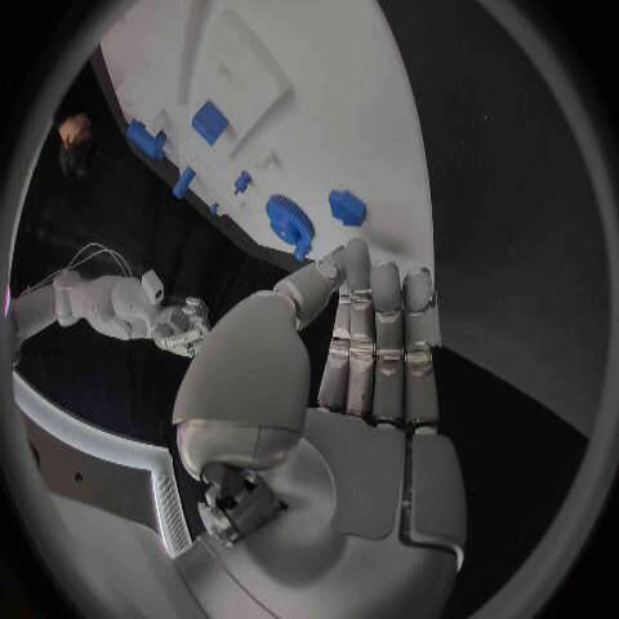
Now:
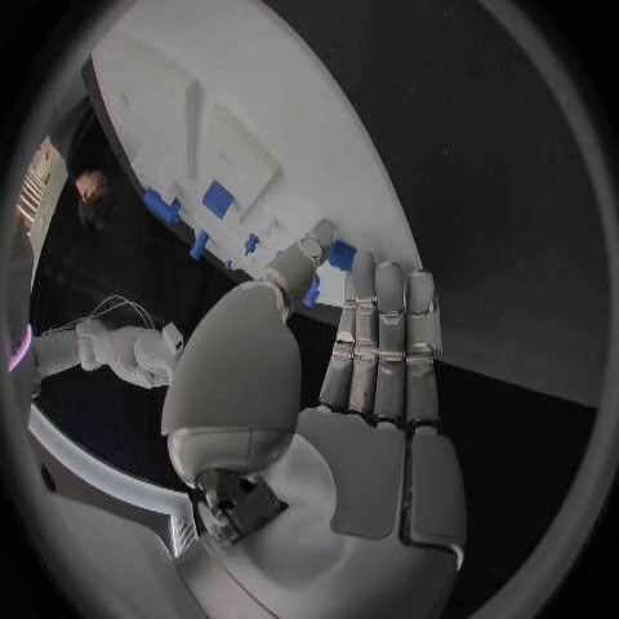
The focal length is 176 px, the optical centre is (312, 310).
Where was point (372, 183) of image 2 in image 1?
[401, 127]
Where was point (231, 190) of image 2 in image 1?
[226, 112]
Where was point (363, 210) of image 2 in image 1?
[383, 156]
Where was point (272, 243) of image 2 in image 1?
[267, 184]
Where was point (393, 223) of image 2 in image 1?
[416, 179]
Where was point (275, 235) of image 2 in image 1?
[272, 175]
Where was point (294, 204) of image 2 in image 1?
[300, 136]
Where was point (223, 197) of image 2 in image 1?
[216, 121]
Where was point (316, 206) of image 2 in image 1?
[327, 142]
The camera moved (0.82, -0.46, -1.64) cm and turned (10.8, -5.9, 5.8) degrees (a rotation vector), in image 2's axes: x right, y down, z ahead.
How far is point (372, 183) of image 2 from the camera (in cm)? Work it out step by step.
Match in image 1: (401, 127)
Lens distortion: too large to triangulate
Estimated depth ≈ 7.8 cm
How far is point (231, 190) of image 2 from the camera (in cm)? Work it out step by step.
Match in image 1: (226, 112)
Lens distortion: too large to triangulate
Estimated depth ≈ 12.1 cm
